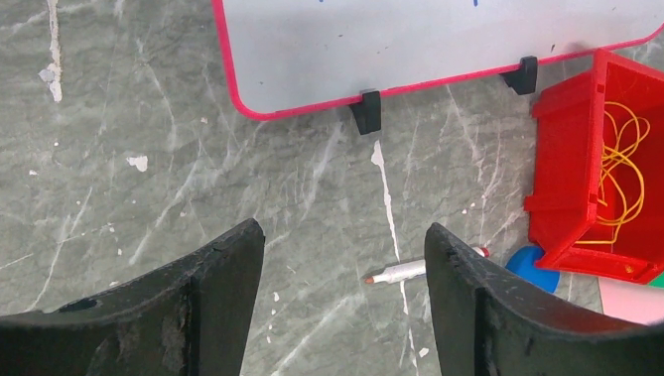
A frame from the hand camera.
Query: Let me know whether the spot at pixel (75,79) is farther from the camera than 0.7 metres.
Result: Nope
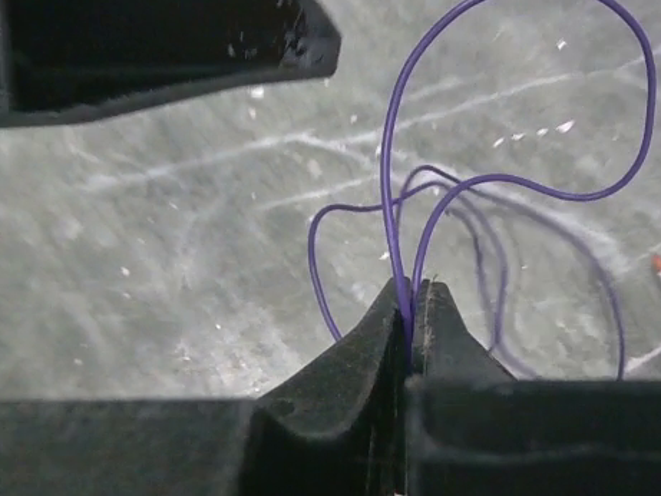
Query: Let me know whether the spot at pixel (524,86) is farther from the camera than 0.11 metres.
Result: Yep
